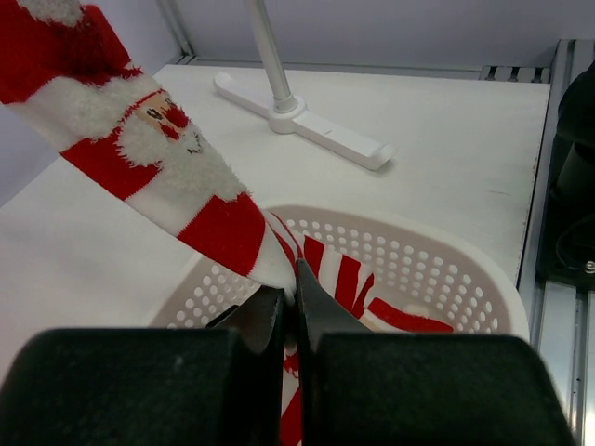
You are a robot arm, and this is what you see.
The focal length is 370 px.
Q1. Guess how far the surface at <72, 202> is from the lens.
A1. 532 mm

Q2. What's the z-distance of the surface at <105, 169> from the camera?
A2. 97 mm

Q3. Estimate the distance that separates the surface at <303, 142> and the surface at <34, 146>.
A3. 467 mm

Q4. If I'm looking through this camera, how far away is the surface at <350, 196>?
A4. 419 mm

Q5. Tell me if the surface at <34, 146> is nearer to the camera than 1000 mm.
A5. Yep

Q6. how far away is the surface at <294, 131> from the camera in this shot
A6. 517 mm

